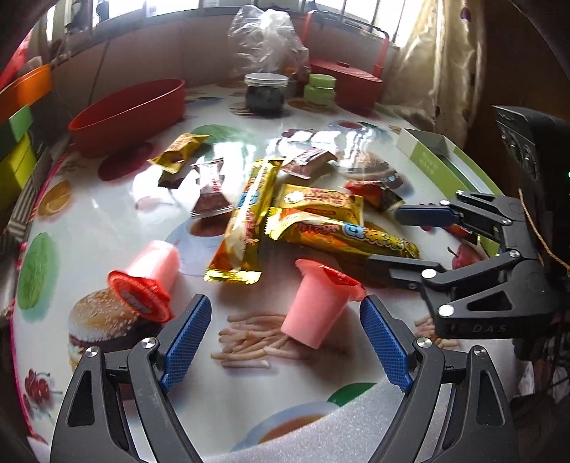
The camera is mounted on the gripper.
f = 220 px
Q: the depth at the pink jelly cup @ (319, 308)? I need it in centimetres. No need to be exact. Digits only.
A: 11
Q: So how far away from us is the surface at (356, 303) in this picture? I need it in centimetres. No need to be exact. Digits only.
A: 15
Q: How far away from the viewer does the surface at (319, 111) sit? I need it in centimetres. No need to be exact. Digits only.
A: 35
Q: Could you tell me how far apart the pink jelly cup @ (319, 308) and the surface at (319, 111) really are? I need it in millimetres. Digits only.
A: 371
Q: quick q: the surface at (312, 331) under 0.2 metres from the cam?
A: Yep
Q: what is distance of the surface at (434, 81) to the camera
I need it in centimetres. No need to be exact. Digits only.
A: 48
